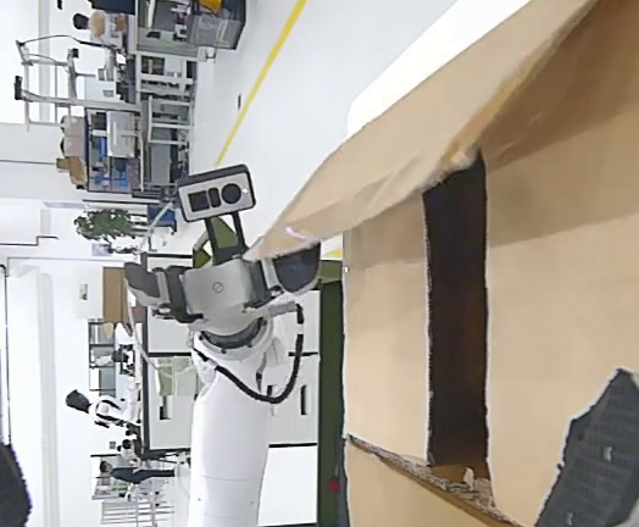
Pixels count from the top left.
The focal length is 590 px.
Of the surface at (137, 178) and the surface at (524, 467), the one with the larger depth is the surface at (137, 178).
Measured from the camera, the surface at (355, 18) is 2606 mm away.
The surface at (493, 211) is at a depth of 297 mm.
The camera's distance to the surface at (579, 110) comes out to 240 mm.
